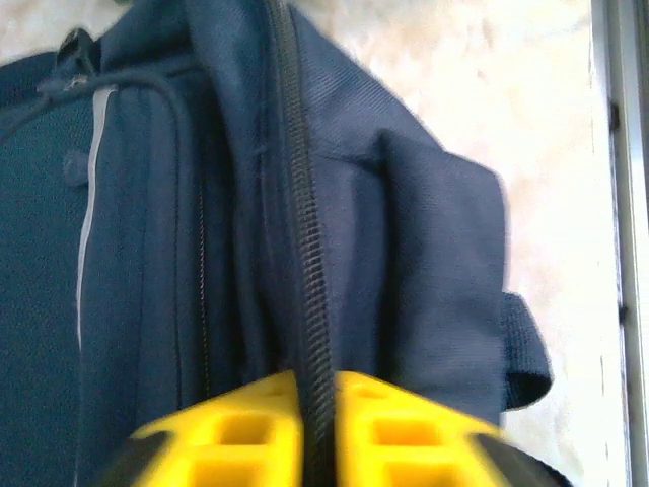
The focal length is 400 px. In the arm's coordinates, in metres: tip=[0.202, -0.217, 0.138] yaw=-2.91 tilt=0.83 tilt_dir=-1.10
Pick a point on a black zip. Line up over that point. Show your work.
Black zip: pixel (314, 367)
Going straight down, the gripper lands at: (321, 392)
Offset right in the image ≈ 0.004 m
Offset up in the image ≈ 0.004 m
Image right, in the arm's axes = (cos(yaw), sin(yaw)) = (cos(-2.91), sin(-2.91)) = (-0.973, -0.230)
Image up, in the arm's axes = (-sin(yaw), cos(yaw)) = (0.230, -0.973)
Move = offset right * image right + offset up * image up = 0.004 * (-0.973, -0.230) + 0.004 * (0.230, -0.973) = (-0.003, -0.005) m
Target = tip + move = (0.202, -0.217) + (-0.003, -0.005) = (0.199, -0.222) m
Distance to move = sqrt((-0.003)^2 + (-0.005)^2) = 0.006 m
Lined up before the move (within 0.02 m)? 0.006 < 0.02, so yes
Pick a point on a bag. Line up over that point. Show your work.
Bag: pixel (241, 126)
Going straight down, the gripper lands at: (321, 392)
Offset right in the image ≈ -0.021 m
Offset up in the image ≈ 0.071 m
Image right, in the arm's axes = (cos(yaw), sin(yaw)) = (cos(-2.91), sin(-2.91)) = (-0.973, -0.230)
Image up, in the arm's axes = (-sin(yaw), cos(yaw)) = (0.230, -0.973)
Move = offset right * image right + offset up * image up = -0.021 * (-0.973, -0.230) + 0.071 * (0.230, -0.973) = (0.037, -0.064) m
Target = tip + move = (0.202, -0.217) + (0.037, -0.064) = (0.239, -0.281) m
Distance to move = sqrt(0.037^2 + (-0.064)^2) = 0.074 m
Lined up before the move (within 0.02 m)? 0.074 >= 0.02, so no
